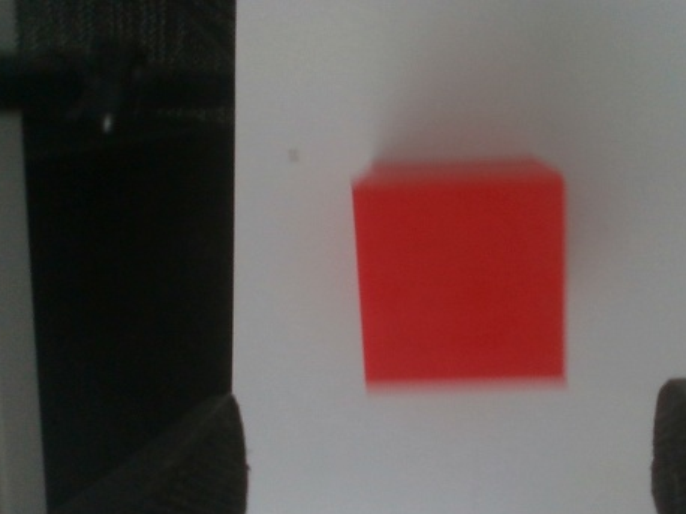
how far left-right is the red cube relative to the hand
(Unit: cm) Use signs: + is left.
-0.3
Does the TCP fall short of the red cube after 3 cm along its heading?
Yes
